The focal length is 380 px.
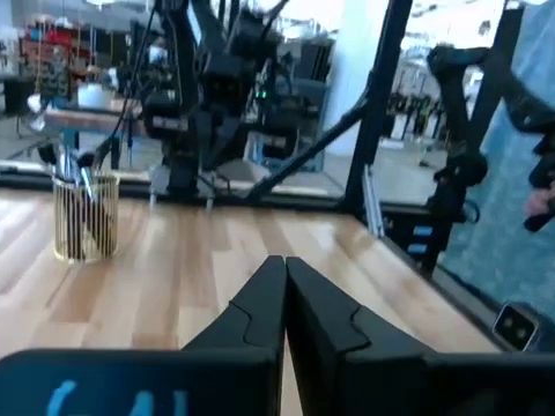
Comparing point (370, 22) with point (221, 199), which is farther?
point (370, 22)

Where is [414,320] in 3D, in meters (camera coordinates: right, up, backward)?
(0.167, -0.139, -0.468)

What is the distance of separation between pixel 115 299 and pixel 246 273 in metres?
0.175

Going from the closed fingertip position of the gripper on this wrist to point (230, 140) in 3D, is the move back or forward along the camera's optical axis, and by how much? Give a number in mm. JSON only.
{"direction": "forward", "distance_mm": 340}

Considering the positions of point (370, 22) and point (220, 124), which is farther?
point (370, 22)

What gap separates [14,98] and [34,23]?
865mm

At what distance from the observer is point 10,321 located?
0.341 metres

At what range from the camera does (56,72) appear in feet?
13.442

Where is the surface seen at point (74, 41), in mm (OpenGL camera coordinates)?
(-2273, 1870, -4046)

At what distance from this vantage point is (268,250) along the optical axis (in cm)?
59.0

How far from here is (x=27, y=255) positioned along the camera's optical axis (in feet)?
1.493

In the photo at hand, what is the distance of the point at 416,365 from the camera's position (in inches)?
1.61

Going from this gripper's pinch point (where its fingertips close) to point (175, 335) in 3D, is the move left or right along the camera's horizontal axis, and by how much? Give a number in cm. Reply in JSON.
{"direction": "left", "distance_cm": 10.6}

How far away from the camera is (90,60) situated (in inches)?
162.35

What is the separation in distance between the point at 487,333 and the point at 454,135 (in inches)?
19.99

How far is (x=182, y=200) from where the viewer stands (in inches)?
28.43

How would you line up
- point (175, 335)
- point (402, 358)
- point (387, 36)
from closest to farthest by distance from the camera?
point (402, 358), point (175, 335), point (387, 36)

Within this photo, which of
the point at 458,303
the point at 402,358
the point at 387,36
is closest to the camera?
the point at 402,358

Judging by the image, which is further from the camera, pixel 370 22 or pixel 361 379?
pixel 370 22

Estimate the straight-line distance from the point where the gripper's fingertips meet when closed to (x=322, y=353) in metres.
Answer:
0.040

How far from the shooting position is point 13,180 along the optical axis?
652mm

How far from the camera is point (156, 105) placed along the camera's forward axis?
459 mm

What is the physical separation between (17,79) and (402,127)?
4300 mm

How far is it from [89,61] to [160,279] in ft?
14.853

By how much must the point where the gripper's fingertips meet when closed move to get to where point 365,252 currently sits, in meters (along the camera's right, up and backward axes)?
(0.146, -0.056, -0.538)

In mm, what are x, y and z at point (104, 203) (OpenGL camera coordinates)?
(-222, 5, -467)

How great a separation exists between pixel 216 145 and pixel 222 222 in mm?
254
